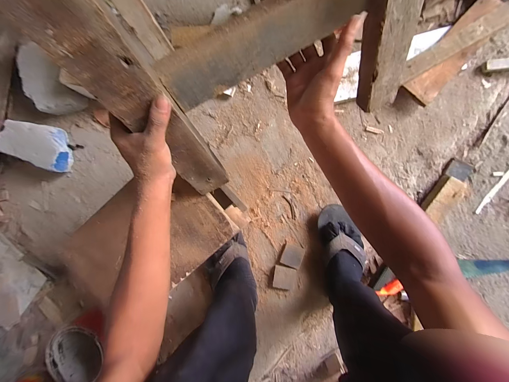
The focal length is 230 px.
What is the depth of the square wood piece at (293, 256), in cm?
63.1
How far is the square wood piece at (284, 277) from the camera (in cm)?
63.5
